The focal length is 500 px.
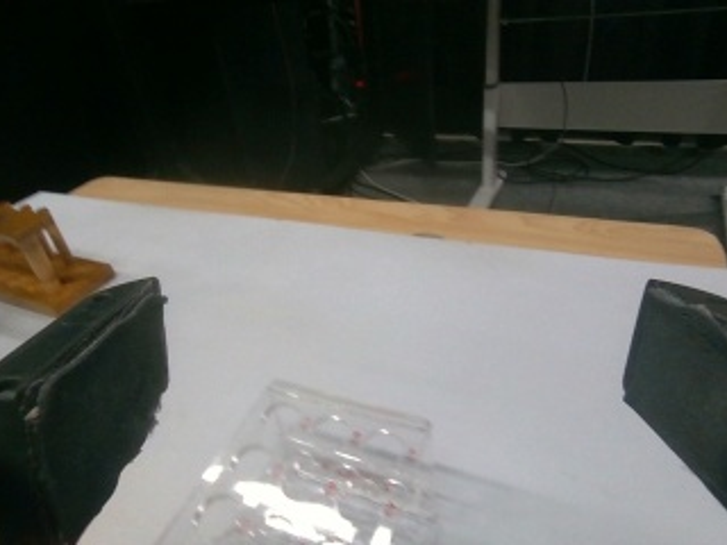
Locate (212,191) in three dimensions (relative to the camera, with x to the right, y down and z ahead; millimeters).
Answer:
(-202, -108, 652)

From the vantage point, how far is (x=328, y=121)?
1823 mm

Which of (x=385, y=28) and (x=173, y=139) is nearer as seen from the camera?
(x=173, y=139)

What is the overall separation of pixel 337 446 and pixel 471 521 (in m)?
0.089

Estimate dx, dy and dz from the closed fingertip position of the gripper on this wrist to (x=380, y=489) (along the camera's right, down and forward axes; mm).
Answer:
(2, 75, 73)

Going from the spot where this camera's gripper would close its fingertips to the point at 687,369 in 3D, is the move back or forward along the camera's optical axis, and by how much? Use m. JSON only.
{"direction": "back", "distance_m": 0.035}

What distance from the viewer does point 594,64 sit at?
1736 millimetres

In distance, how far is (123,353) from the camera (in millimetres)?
74

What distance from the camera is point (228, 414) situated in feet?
1.024

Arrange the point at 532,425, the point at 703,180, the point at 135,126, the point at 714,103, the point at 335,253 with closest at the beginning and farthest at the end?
the point at 532,425
the point at 335,253
the point at 714,103
the point at 135,126
the point at 703,180

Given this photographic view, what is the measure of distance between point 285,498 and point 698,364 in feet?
0.509

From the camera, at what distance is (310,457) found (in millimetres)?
200

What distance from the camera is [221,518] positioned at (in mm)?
182

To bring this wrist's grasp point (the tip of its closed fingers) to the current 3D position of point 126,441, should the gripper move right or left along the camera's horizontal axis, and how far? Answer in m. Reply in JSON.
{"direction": "left", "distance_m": 0.041}

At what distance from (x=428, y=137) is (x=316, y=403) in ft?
5.348

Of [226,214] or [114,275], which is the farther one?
[226,214]

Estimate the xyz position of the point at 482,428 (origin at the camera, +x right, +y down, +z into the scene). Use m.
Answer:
(0.068, 0.089, 0.284)

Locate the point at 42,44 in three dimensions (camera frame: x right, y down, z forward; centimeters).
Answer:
(-89.0, -63.2, 132.1)

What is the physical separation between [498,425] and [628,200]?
5.363ft

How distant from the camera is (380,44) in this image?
2031 millimetres

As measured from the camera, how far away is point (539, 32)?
5.580 ft

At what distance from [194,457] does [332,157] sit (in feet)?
5.572

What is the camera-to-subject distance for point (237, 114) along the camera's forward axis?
63.58 inches

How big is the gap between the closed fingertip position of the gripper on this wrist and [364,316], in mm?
264

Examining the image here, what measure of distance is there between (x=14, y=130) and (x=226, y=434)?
1368 mm

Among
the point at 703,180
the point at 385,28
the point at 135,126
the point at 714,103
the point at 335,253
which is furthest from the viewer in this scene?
the point at 385,28

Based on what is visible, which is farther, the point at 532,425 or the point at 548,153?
the point at 548,153
